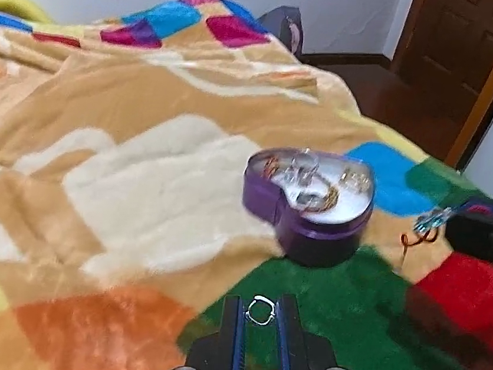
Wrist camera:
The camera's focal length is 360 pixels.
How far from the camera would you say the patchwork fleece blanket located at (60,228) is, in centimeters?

That's 22.5 cm.

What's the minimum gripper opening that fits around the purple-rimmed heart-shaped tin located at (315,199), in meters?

Looks like 0.093 m.

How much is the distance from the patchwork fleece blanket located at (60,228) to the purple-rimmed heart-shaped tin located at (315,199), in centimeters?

Best guess: 18.3 cm.

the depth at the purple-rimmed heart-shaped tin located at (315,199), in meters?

The camera is 0.258 m from the purple-rimmed heart-shaped tin located at (315,199).

